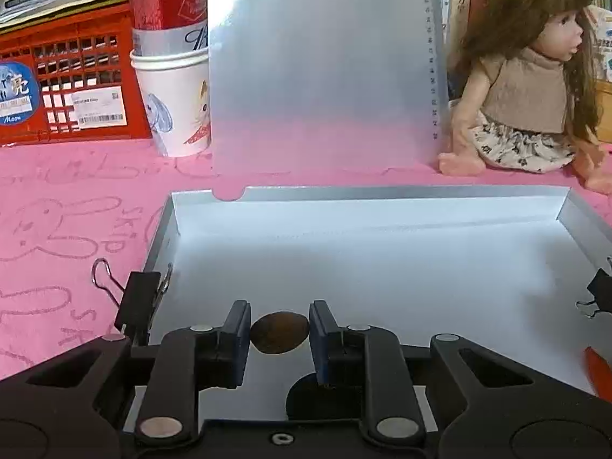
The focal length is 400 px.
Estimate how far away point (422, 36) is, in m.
0.346
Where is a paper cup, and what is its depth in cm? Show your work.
Location: (177, 105)
Opposite edges: (144, 104), (209, 102)
Size in the image = √((209 - 144)² + (104 - 102)²) = 65 px
Physical size ≈ 5.8 cm
Depth = focal length × physical size / size in the image = 400 × 5.8 / 65 = 35.7 cm
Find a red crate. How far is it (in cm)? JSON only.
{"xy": [25, 89], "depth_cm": 37.4}
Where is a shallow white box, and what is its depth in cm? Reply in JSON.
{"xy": [393, 251], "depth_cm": 24.4}
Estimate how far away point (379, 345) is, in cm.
9.1
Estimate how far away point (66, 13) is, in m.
0.316
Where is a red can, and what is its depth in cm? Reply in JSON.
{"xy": [168, 0], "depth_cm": 27.5}
